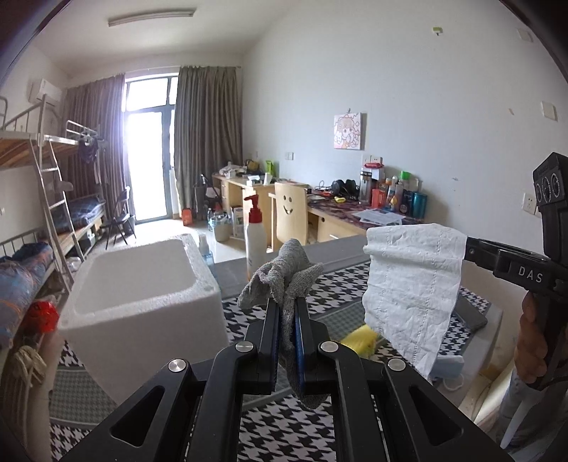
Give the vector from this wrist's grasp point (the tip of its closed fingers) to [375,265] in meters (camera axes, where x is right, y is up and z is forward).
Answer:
(0.081, 0.019, 0.053)

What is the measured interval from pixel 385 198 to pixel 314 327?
1353mm

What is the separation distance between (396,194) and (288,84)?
1877mm

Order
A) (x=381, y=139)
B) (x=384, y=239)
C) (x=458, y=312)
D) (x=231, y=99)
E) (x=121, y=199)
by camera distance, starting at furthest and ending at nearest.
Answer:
1. (x=231, y=99)
2. (x=121, y=199)
3. (x=381, y=139)
4. (x=458, y=312)
5. (x=384, y=239)

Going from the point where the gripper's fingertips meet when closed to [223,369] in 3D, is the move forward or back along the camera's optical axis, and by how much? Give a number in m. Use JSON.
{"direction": "back", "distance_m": 0.069}

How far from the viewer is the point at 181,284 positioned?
1.001 feet

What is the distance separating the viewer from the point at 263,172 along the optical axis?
2967 millimetres

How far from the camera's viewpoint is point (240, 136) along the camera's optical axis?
3.490 meters

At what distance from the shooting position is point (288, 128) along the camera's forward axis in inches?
87.66

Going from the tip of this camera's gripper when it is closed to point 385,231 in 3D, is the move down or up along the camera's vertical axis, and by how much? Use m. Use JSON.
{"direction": "up", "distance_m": 0.048}

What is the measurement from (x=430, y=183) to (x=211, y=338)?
134.9 centimetres

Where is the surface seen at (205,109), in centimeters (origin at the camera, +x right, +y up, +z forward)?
(-135.9, 234.7, 301.3)

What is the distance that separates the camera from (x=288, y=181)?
2.376 meters

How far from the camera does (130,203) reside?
2.995m

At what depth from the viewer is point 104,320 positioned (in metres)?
0.128

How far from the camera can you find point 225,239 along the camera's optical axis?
106.10 inches

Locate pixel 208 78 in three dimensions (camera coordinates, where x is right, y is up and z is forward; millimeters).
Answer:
(-1342, 2934, 2780)

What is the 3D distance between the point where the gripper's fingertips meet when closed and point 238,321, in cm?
27.4

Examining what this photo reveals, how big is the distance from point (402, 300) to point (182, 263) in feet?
0.943

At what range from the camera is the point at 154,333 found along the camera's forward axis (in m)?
0.158

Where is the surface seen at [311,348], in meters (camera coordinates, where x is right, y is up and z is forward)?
(0.010, -0.037, 0.074)

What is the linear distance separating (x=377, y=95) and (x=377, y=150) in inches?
16.81

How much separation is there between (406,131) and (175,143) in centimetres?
336.3

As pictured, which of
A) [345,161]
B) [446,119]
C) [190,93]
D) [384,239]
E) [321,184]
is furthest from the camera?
[190,93]

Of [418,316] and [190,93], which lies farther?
[190,93]

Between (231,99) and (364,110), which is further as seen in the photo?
(231,99)

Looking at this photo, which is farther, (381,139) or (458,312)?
(381,139)
